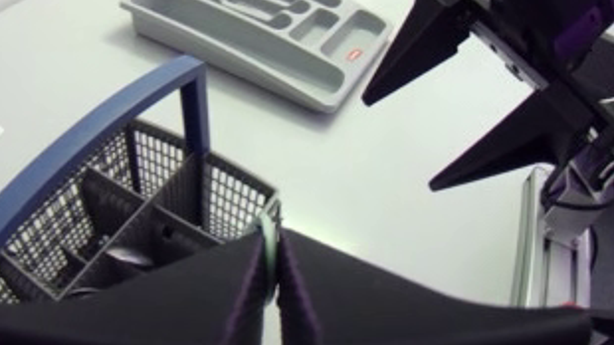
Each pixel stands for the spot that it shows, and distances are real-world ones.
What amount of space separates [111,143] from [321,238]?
0.735ft

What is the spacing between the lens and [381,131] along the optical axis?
581 millimetres

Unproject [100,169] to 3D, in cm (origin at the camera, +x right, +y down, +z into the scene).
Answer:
(-17.0, 0.0, 34.3)

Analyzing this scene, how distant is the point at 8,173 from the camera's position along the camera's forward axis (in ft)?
1.380

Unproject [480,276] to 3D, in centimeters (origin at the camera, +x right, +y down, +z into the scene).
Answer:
(18.7, 11.5, 45.2)

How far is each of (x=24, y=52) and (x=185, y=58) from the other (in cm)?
46.1

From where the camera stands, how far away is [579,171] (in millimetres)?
425

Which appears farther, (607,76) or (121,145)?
(607,76)

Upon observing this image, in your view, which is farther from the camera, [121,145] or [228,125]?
[228,125]

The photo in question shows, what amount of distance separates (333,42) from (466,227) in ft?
1.127

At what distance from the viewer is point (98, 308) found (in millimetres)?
50

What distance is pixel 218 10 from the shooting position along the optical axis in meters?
0.623

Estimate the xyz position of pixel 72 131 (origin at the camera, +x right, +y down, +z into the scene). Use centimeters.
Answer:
(-11.5, -1.8, 19.9)

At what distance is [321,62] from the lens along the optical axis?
60.4 cm

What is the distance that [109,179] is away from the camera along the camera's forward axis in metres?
0.317

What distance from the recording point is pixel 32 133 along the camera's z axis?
0.464m

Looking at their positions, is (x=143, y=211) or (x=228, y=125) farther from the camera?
(x=228, y=125)

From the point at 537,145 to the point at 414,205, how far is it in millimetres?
296

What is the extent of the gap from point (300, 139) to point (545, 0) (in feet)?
1.245

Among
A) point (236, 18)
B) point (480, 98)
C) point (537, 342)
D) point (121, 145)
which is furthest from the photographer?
point (480, 98)

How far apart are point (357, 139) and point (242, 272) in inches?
19.49

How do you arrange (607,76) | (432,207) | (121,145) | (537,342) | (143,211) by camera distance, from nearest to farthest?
(537,342)
(143,211)
(121,145)
(432,207)
(607,76)

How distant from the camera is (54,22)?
62.0cm
